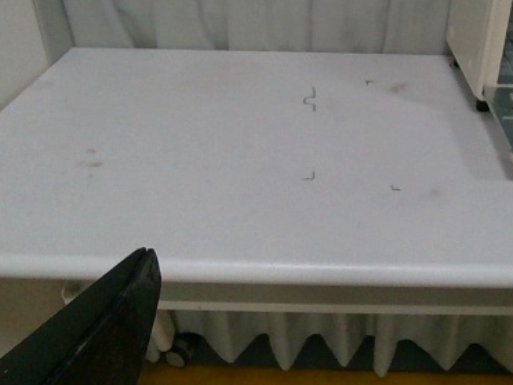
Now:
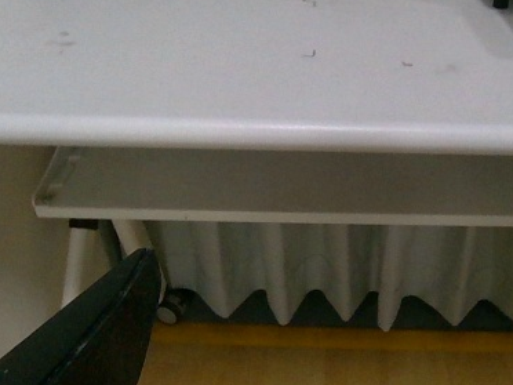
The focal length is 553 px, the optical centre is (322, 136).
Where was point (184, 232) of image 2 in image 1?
hidden
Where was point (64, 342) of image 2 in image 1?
on the gripper
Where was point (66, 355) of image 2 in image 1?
on the gripper
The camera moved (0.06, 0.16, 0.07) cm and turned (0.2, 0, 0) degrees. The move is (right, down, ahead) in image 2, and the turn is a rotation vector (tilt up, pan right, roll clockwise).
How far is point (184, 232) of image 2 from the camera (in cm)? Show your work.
Match in image 1: hidden, so can't triangulate
Depth ≈ 93.8 cm
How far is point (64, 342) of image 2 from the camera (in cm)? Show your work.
Match in image 1: it moves with the camera, so can't triangulate
Depth ≈ 7.5 cm
